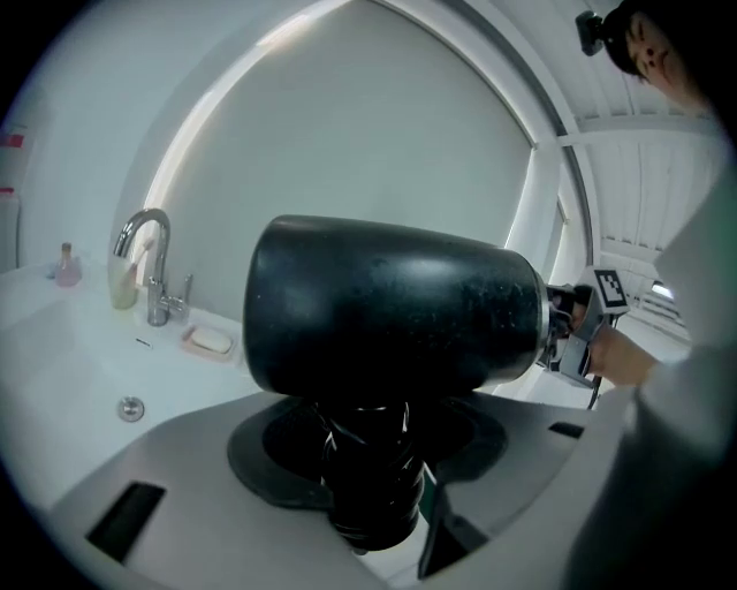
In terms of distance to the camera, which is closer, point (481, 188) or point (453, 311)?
point (453, 311)

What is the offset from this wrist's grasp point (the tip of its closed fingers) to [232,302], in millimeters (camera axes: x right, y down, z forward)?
(-467, -29, 382)

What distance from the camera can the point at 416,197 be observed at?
63.4 cm

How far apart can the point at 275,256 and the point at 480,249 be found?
0.317 feet

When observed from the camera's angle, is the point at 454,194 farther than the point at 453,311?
Yes

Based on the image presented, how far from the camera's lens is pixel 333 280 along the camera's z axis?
64 mm

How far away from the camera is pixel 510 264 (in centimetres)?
7.7

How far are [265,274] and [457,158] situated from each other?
0.987 meters

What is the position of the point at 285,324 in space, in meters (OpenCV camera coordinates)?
(-0.032, 0.011, 0.062)

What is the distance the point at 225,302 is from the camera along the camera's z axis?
483mm

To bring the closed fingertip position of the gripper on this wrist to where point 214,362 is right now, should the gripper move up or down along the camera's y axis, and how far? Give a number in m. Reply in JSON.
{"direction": "down", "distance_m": 0.103}

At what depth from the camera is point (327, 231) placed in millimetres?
72

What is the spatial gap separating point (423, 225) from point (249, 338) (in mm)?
742

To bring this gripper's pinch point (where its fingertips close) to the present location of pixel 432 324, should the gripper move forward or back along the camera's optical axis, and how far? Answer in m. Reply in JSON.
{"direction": "back", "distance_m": 0.043}

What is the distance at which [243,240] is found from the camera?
1.510 ft

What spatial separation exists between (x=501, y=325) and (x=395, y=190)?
667mm

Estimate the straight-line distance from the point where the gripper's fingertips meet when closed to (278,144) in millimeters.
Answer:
677

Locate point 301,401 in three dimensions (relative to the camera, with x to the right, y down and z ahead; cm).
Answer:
(-3.6, 5.6, 7.9)

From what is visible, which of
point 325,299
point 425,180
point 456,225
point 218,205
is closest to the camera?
point 325,299

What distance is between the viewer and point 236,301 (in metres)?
0.497

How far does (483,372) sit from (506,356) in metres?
0.015

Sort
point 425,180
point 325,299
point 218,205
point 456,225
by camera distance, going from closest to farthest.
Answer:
point 325,299
point 218,205
point 425,180
point 456,225

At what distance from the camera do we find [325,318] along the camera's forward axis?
0.063m

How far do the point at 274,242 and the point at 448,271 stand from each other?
7.5 centimetres

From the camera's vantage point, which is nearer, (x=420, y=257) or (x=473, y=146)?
(x=420, y=257)

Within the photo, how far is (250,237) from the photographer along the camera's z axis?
0.467 metres

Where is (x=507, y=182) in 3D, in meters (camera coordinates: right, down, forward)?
(0.873, -0.715, 0.819)
